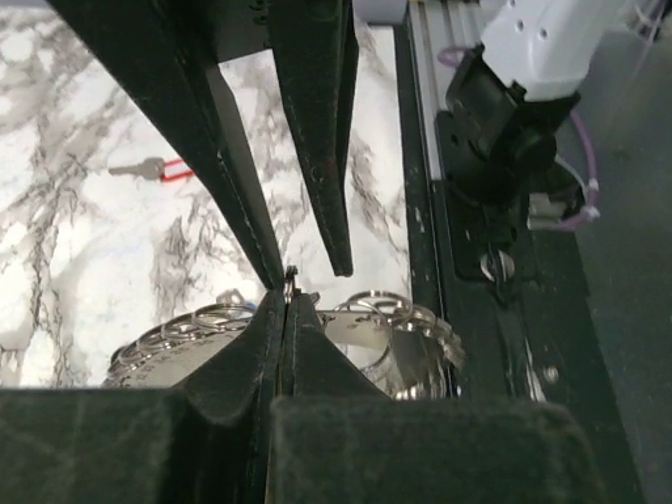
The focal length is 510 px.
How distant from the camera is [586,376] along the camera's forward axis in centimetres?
41.1

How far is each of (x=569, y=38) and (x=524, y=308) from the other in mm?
214

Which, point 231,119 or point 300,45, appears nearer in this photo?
point 300,45

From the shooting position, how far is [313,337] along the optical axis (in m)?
0.107

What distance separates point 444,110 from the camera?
1.783 ft

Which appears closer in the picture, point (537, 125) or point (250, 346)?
point (250, 346)

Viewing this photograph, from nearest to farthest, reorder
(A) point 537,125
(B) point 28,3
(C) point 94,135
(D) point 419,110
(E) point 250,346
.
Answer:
(E) point 250,346, (A) point 537,125, (C) point 94,135, (D) point 419,110, (B) point 28,3

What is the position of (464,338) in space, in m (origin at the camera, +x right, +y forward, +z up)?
(0.104, 0.422, -0.070)

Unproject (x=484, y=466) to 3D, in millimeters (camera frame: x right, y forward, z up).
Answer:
(9, 31, -13)

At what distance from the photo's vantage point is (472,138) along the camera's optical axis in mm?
405

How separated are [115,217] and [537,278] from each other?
0.377 metres

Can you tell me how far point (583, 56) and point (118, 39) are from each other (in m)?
0.328

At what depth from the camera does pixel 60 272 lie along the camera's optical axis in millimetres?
420

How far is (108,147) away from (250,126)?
0.469ft

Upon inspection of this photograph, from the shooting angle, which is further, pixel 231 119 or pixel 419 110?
pixel 419 110

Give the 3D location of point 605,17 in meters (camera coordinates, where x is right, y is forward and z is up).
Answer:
(0.167, 0.321, 0.146)

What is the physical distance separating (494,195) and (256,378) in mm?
415

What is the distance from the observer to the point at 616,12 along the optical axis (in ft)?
1.048

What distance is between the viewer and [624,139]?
550mm

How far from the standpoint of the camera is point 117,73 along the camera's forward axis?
108 millimetres

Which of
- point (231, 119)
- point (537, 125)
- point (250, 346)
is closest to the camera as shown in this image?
point (250, 346)

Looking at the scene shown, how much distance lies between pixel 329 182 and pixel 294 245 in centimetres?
32.1

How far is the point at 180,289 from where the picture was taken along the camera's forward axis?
42.1cm
